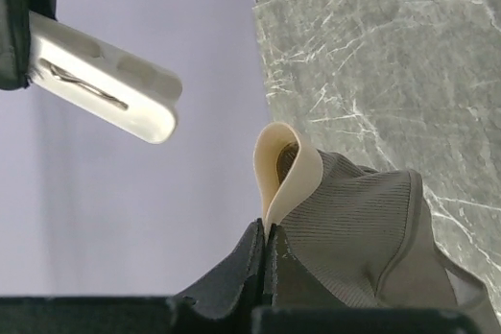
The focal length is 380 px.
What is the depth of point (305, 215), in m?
0.167
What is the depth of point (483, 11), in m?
0.364
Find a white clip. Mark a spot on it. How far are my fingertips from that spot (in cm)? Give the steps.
Where the fingertips would meet: pixel (269, 231), depth ≈ 14.9 cm
White clip: pixel (133, 93), depth ≈ 10.8 cm
Forward = object depth - fingertip depth = 10.8 - 14.9 = -4.1 cm
Right of the fingertips ≈ -3.8 cm
Down from the fingertips ≈ -4.5 cm
Total distance = sqrt(forward^2 + right^2 + down^2) = sqrt((-4.1)^2 + (-3.8)^2 + (-4.5)^2) = 7.2 cm
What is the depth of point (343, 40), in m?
0.511
